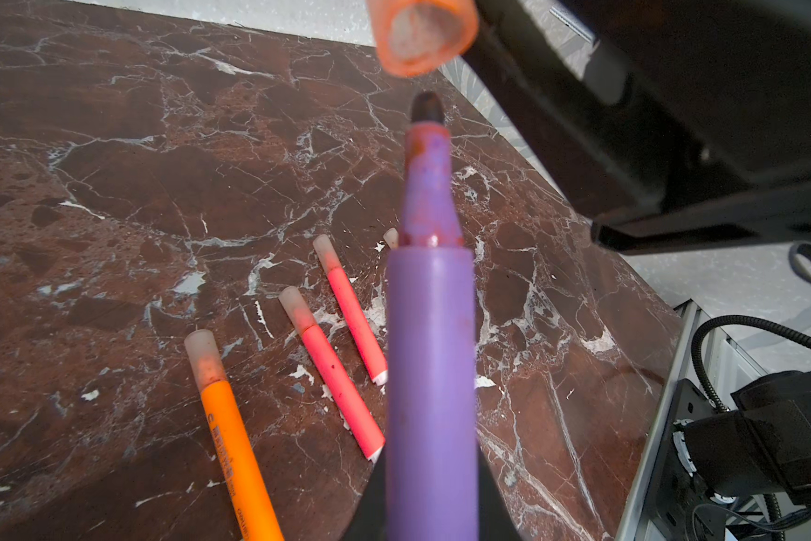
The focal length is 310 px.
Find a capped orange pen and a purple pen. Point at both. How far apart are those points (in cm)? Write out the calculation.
Capped orange pen: at (230, 432), depth ≈ 18.0 cm
Purple pen: at (429, 369), depth ≈ 5.4 cm
Offset across the image ≈ 13.8 cm
Depth offset = 18.0 − 5.4 = 12.6 cm
Distance = √(offset across the image² + depth offset²) = √(13.8² + 12.6²) = 18.7 cm
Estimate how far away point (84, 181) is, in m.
0.238
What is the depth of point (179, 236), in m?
0.245
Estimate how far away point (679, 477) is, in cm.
30.3
